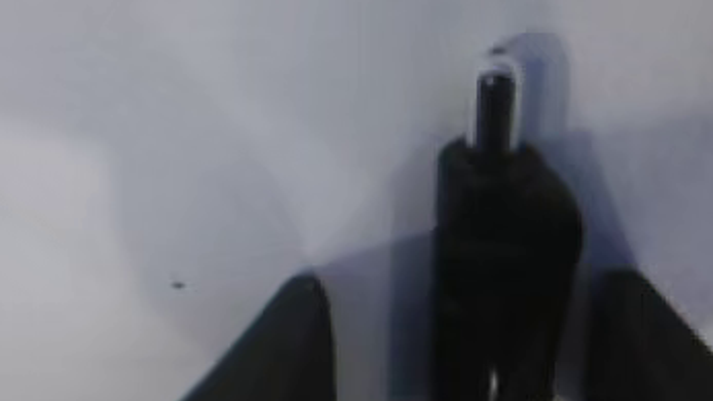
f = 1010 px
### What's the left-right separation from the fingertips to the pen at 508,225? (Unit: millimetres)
right 6 mm

